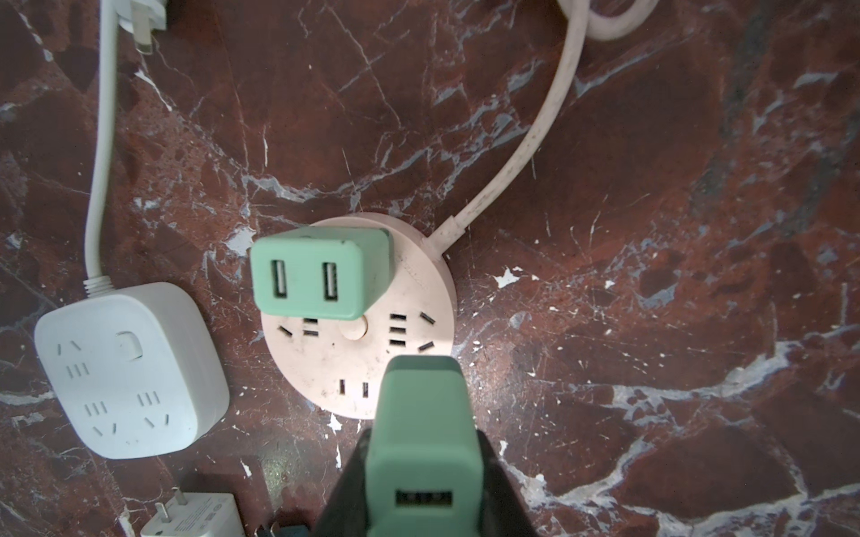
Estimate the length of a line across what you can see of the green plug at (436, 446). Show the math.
Actual span ≈ 2.5 cm
Endpoints: (368, 446), (479, 446)
Span in the image = 479 − 368 = 111 px
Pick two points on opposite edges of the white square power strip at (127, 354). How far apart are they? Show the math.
Actual span ≈ 9.7 cm
Endpoints: (106, 294), (162, 453)
Span in the image = √((162 − 106)² + (453 − 294)²) = 169 px
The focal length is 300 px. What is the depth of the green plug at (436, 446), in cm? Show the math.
Depth = focal length × actual span / span in the image = 300 × 2.5 / 111 = 6.8 cm
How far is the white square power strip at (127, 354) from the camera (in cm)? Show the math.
Depth = focal length × actual span / span in the image = 300 × 9.7 / 169 = 17.2 cm
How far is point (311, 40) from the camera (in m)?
0.154
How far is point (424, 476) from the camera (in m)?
0.065
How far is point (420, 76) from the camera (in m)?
0.150
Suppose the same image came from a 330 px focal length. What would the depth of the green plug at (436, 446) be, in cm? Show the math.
Depth = focal length × actual span / span in the image = 330 × 2.5 / 111 = 7.4 cm
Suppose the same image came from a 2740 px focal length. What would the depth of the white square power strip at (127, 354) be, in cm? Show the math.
Depth = focal length × actual span / span in the image = 2740 × 9.7 / 169 = 157.3 cm
